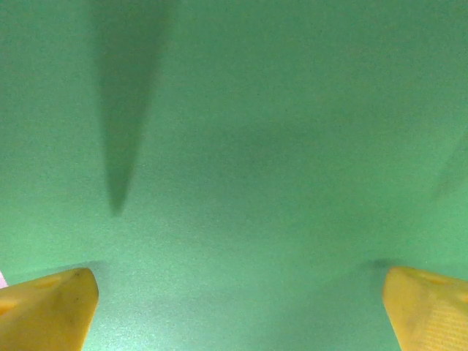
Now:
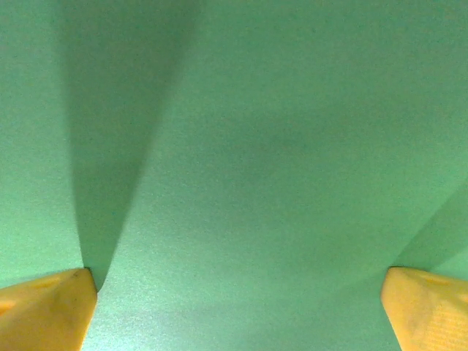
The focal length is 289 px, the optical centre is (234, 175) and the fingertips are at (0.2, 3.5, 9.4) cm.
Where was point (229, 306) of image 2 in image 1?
[231, 295]
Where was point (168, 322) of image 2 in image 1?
[173, 312]
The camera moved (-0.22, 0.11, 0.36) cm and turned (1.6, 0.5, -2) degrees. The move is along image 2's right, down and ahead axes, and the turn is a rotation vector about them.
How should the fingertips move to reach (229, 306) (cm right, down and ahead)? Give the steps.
Match in image 1: (231, 295)
Lens distortion: small
With the camera's turn undone = (231, 295) rotated by (-1.6, -0.5, 2) degrees = (224, 304)
Parallax in x = 224 - 229 = -5 px, too small to triangulate
Depth by eye ≈ 9.9 cm
Right of the camera = (x - centre x) × depth / focal length = (229 - 234) × 9.9 / 289 = -0.2 cm
Down from the camera = (y - centre y) × depth / focal length = (306 - 175) × 9.9 / 289 = 4.5 cm
Offset = (right, down, depth) - fingertips = (-0.2, 4.5, 9.9) - (0.2, 3.5, 9.4) = (-0.4, 1.0, 0.5) cm
Would closing now pinch that exact spot? maybe
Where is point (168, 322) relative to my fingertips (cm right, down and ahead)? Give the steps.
Match in image 1: (173, 312)
Lens distortion: small
With the camera's turn undone = (173, 312) rotated by (-1.6, -0.5, 2) degrees = (165, 320)
Parallax in x = 165 - 168 = -3 px, too small to triangulate
Depth by eye ≈ 10.3 cm
Right of the camera = (x - centre x) × depth / focal length = (168 - 234) × 10.3 / 289 = -2.4 cm
Down from the camera = (y - centre y) × depth / focal length = (322 - 175) × 10.3 / 289 = 5.2 cm
Offset = (right, down, depth) - fingertips = (-2.4, 5.2, 10.3) - (0.2, 3.5, 9.4) = (-2.6, 1.7, 0.9) cm
Would closing now pinch that exact spot? no
